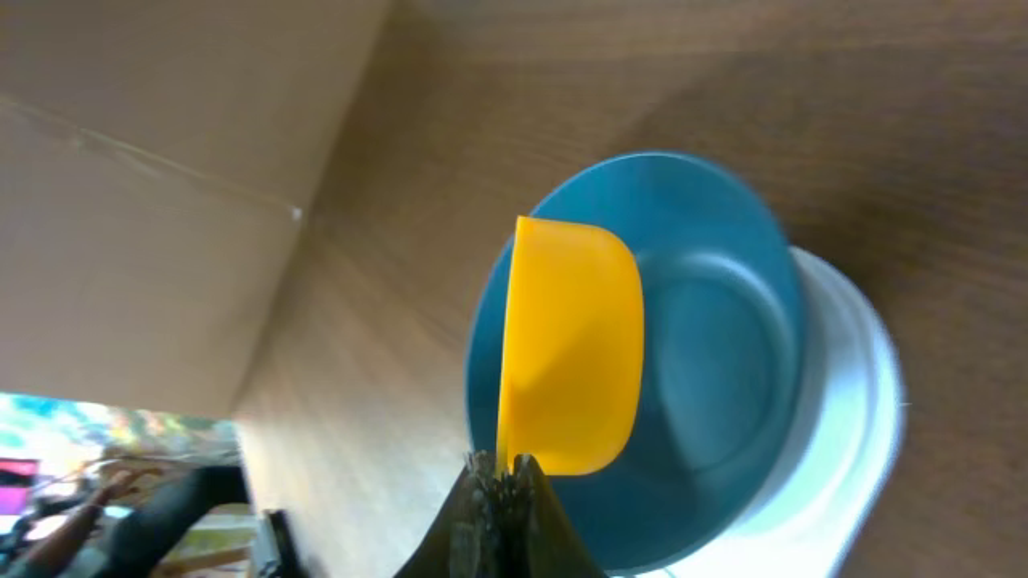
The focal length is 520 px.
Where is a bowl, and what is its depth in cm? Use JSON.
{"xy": [654, 504], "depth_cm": 23.4}
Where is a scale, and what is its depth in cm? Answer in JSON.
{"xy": [791, 537], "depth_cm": 20.8}
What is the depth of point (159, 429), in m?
2.404
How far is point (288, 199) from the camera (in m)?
0.881
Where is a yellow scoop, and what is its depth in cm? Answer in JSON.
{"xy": [572, 331], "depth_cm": 10.6}
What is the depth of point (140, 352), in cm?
83.8
